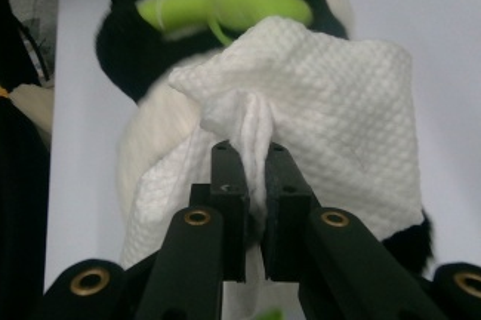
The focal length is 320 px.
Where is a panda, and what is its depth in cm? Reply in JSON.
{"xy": [141, 52], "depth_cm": 16.1}
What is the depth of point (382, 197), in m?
0.103
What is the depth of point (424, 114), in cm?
23.2
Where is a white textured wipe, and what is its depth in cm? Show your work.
Location: (302, 89)
Opposite edges: (167, 145), (414, 118)
Size in pixels = sqrt((414 - 167)**2 + (145 - 118)**2) = 248 px
Physical size ~ 8.8 cm
Distance = focal length * physical size / size in pixels = 320 * 8.8 / 248 = 11.4 cm
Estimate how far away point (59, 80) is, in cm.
28.2
